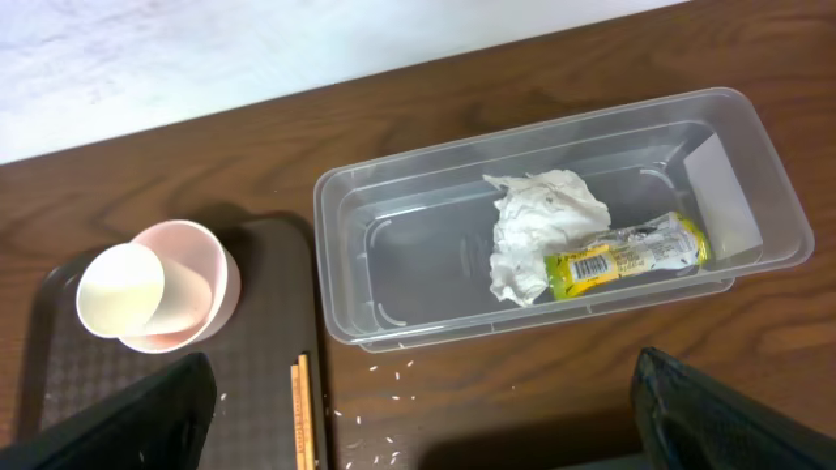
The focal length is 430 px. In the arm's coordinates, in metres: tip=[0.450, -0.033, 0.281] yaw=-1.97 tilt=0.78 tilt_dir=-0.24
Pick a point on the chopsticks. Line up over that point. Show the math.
Chopsticks: pixel (303, 418)
Where the gripper would land: (466, 383)
Error right in the picture ≈ -0.141 m
Error up in the picture ≈ -0.030 m
Picture right, in the arm's axes = (cos(yaw), sin(yaw)) = (cos(-1.97), sin(-1.97)) = (-0.389, -0.921)
Picture up, in the arm's axes = (-sin(yaw), cos(yaw)) = (0.921, -0.389)
Move = error right * picture right + error up * picture up = -0.141 * (-0.389, -0.921) + (-0.030) * (0.921, -0.389) = (0.027, 0.142) m
Target = tip + move = (0.450, -0.033) + (0.027, 0.142) = (0.477, 0.109) m
Length of the move = sqrt(0.027^2 + 0.142^2) = 0.145 m
Lined up before the move (within 0.02 m)? 0.145 >= 0.02, so no
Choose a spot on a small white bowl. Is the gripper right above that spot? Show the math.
Small white bowl: pixel (158, 287)
Where the gripper would land: (466, 383)
Error right in the picture ≈ -0.235 m
Error up in the picture ≈ 0.068 m
Picture right, in the arm's axes = (cos(yaw), sin(yaw)) = (cos(-1.97), sin(-1.97)) = (-0.389, -0.921)
Picture up, in the arm's axes = (-sin(yaw), cos(yaw)) = (0.921, -0.389)
Move = error right * picture right + error up * picture up = -0.235 * (-0.389, -0.921) + 0.068 * (0.921, -0.389) = (0.154, 0.190) m
Target = tip + move = (0.450, -0.033) + (0.154, 0.190) = (0.604, 0.157) m
Length of the move = sqrt(0.154^2 + 0.190^2) = 0.245 m
Lined up (within 0.02 m)? 0.245 >= 0.02, so no
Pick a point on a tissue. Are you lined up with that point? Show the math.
Tissue: pixel (542, 223)
Where the gripper would land: (466, 383)
Error right in the picture ≈ 0.071 m
Error up in the picture ≈ 0.131 m
Picture right, in the arm's axes = (cos(yaw), sin(yaw)) = (cos(-1.97), sin(-1.97)) = (-0.389, -0.921)
Picture up, in the arm's axes = (-sin(yaw), cos(yaw)) = (0.921, -0.389)
Move = error right * picture right + error up * picture up = 0.071 * (-0.389, -0.921) + 0.131 * (0.921, -0.389) = (0.093, -0.116) m
Target = tip + move = (0.450, -0.033) + (0.093, -0.116) = (0.543, -0.149) m
Length of the move = sqrt(0.093^2 + (-0.116)^2) = 0.149 m
Lined up (within 0.02 m)? 0.149 >= 0.02, so no
